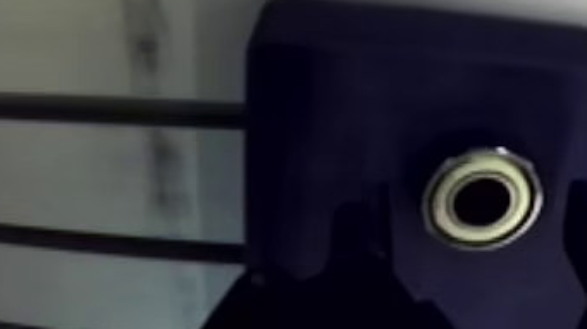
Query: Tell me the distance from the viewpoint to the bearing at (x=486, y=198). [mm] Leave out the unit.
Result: 175
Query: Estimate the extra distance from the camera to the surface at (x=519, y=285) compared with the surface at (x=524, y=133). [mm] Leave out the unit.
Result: 27
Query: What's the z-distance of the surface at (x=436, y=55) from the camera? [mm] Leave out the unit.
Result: 143
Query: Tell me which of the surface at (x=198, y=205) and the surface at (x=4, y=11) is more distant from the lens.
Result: surface at (x=198, y=205)
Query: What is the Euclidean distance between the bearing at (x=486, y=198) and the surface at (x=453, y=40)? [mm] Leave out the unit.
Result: 49
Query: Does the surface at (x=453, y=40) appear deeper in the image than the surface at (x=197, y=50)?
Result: Nope.
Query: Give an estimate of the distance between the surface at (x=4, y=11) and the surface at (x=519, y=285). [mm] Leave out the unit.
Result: 178
